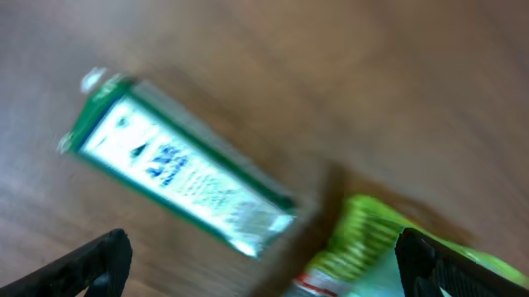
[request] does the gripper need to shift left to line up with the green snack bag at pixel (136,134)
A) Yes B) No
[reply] A
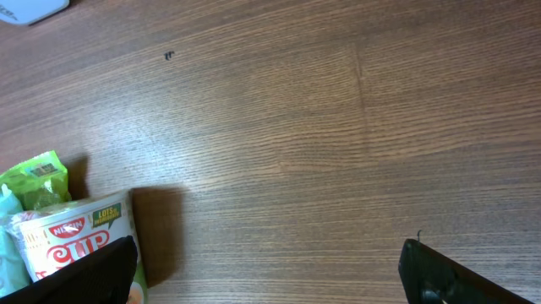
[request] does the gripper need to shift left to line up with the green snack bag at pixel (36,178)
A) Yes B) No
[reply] A
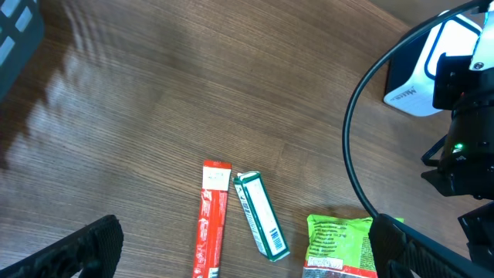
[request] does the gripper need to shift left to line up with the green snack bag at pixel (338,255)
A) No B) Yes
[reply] A
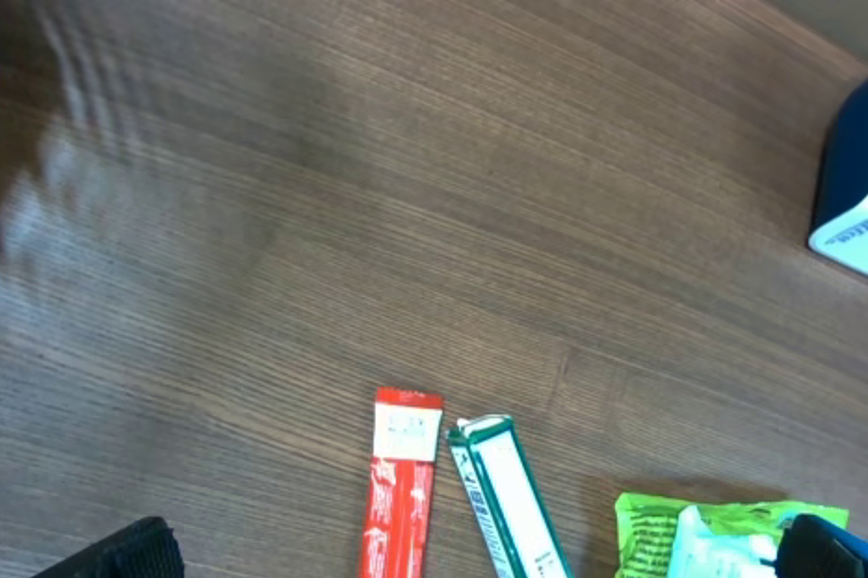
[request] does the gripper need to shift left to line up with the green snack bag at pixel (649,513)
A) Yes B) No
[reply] B
